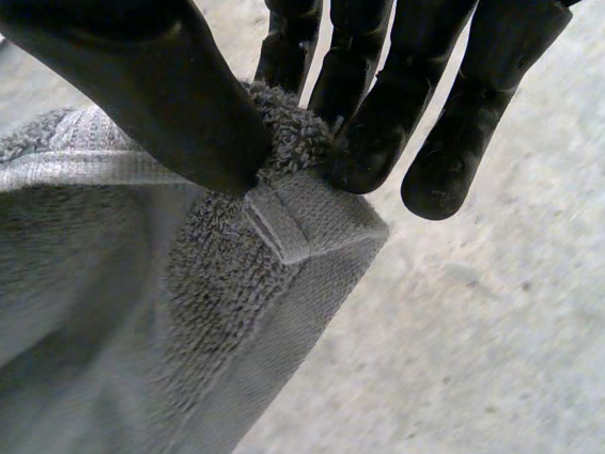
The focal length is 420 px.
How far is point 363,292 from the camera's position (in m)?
0.538

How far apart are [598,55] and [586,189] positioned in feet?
0.641

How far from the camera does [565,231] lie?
51.4 centimetres

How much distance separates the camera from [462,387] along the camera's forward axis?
495 millimetres

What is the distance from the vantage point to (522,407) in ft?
1.573

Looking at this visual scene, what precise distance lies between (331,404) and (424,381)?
0.378 feet

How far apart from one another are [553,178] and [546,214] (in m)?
0.048

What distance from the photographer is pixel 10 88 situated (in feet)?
2.346

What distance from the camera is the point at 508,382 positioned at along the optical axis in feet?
1.600

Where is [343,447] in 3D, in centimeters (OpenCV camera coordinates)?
(4.9, 26.2, 50.1)

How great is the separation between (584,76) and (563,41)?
0.059 m

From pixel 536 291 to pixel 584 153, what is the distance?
190mm

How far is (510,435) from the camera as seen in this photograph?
1.558ft

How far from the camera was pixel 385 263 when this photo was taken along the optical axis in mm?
543

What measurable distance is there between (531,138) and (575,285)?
19.4 cm

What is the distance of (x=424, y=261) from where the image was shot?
0.534 m

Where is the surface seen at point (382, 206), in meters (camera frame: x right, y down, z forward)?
(0.106, -0.027, 0.562)

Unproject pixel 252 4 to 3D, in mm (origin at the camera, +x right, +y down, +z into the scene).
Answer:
(-81, -362, 677)
